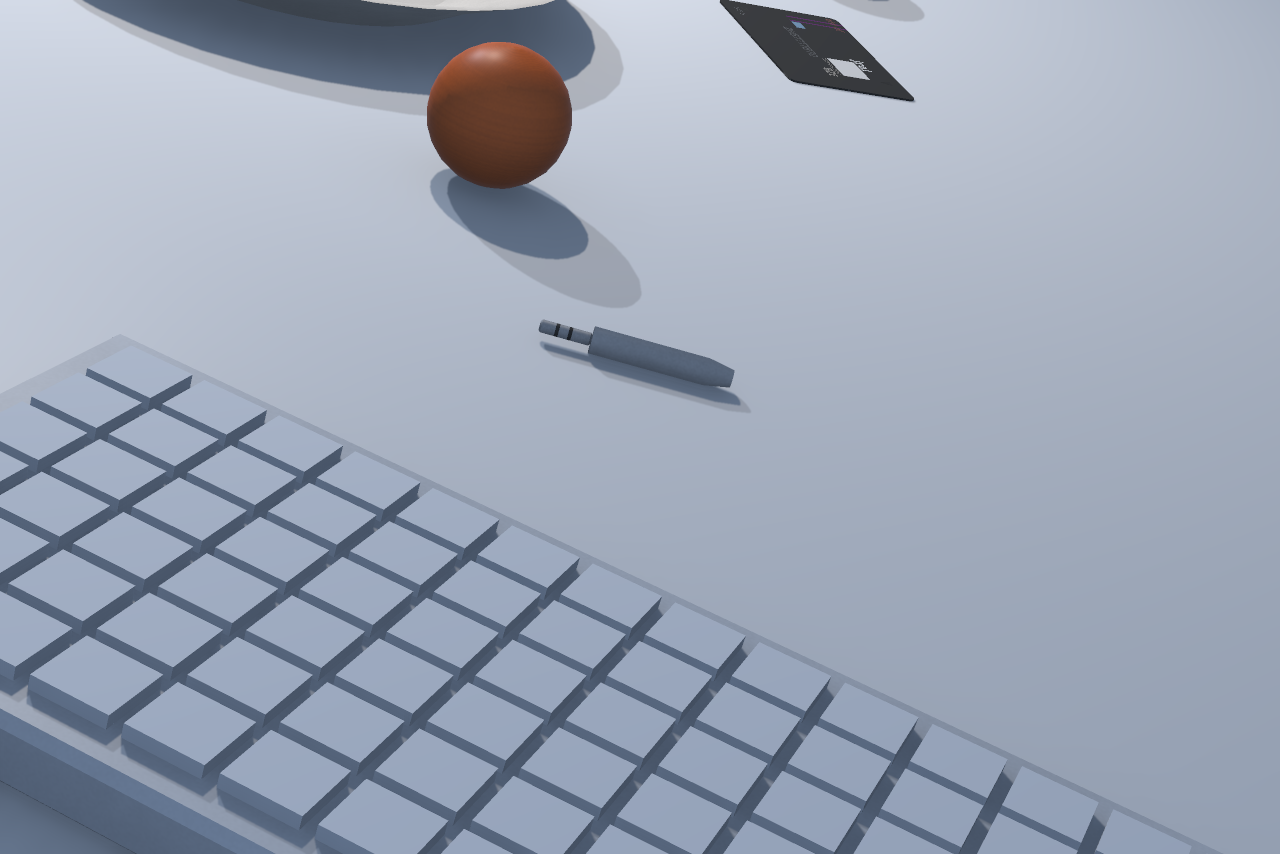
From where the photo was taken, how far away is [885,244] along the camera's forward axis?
71.7 cm

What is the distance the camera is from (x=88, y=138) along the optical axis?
0.619m

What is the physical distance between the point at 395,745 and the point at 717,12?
1.816 ft

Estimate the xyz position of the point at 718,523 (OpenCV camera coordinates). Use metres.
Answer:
(0.018, 0.023, 0.525)

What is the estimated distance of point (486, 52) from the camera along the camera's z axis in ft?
2.123

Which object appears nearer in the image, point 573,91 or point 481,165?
point 481,165

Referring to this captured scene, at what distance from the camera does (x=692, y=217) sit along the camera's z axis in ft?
2.268

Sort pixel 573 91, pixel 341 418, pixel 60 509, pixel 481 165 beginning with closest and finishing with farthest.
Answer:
pixel 60 509 → pixel 341 418 → pixel 481 165 → pixel 573 91

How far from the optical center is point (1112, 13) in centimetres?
107.6

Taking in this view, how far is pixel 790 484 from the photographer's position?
1.811ft

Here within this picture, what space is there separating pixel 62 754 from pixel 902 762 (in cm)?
15.9

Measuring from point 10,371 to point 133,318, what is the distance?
44 mm

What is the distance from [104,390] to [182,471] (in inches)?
1.14

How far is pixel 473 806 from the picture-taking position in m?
0.383

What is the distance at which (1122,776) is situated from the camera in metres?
0.476

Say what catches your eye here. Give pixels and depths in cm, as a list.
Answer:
- ball [499, 115]: 63.9 cm

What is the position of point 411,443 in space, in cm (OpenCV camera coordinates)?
(-5.3, 0.4, 51.8)

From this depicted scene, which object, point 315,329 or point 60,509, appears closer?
point 60,509
